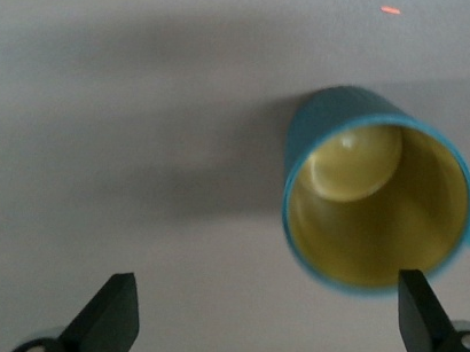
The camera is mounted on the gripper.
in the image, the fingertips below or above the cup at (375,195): Below
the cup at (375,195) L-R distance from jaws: Right 6.2 cm
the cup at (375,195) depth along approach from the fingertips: 12.1 cm
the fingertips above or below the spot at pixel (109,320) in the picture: Above
